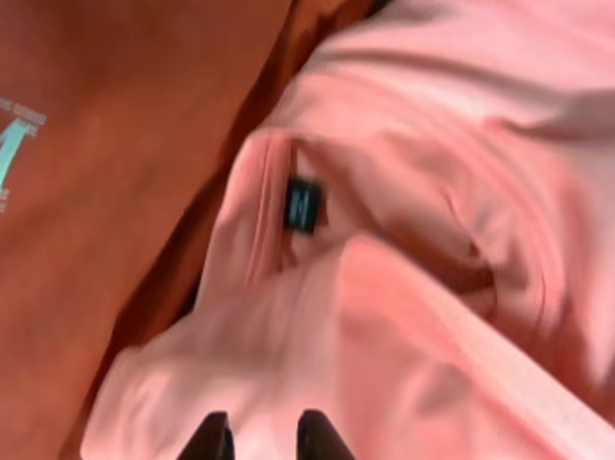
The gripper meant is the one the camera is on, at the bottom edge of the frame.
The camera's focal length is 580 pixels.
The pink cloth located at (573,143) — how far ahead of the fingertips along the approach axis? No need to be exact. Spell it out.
Nine centimetres
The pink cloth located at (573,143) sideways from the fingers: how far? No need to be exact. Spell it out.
Nine centimetres right
